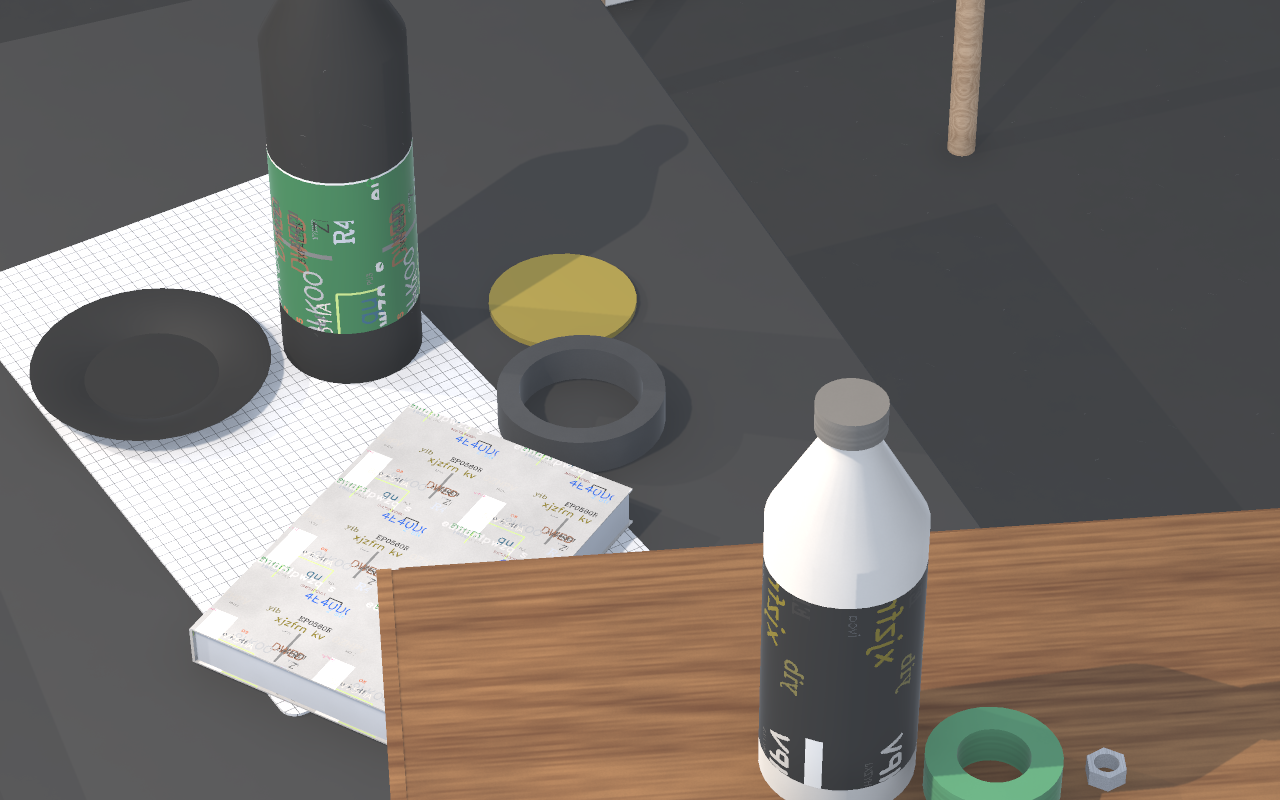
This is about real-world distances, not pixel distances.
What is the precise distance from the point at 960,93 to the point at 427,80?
1.227m

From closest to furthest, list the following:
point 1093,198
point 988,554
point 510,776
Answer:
1. point 510,776
2. point 988,554
3. point 1093,198

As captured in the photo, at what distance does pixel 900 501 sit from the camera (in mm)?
1504

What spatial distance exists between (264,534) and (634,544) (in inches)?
8.66

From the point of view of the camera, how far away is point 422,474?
7.258ft

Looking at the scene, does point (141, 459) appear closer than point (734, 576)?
No

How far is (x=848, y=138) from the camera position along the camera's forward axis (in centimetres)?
377.7

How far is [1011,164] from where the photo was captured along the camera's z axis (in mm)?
3743

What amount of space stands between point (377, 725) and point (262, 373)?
315mm

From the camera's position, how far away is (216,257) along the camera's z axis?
2.418 metres

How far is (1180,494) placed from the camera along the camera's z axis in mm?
3358

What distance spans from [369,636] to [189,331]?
1.077ft

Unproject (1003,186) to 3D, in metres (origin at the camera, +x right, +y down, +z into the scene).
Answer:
(0.362, -0.213, 3.714)

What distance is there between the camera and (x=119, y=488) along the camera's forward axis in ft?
7.361

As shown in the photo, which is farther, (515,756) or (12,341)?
(12,341)

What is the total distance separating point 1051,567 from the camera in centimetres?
171.0

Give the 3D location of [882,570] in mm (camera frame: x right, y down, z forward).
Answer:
(98, 69, 1503)
